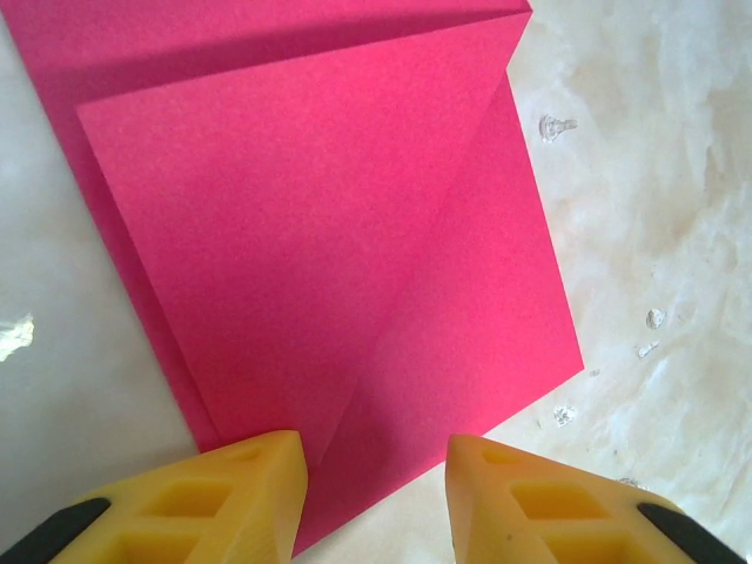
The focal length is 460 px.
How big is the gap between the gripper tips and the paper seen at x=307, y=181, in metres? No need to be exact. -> 0.06 meters
